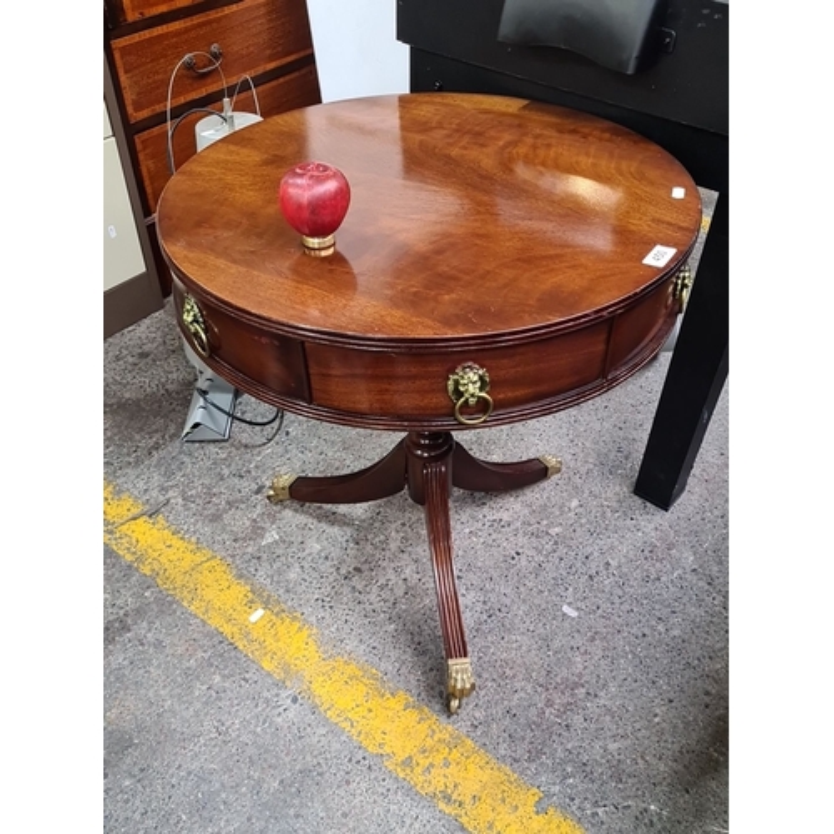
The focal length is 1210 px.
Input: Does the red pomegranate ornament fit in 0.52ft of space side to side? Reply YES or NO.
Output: YES
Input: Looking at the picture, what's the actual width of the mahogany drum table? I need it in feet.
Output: around 1.9ft
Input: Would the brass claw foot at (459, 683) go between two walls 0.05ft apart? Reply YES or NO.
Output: NO
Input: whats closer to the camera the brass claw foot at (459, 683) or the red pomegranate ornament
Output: the red pomegranate ornament
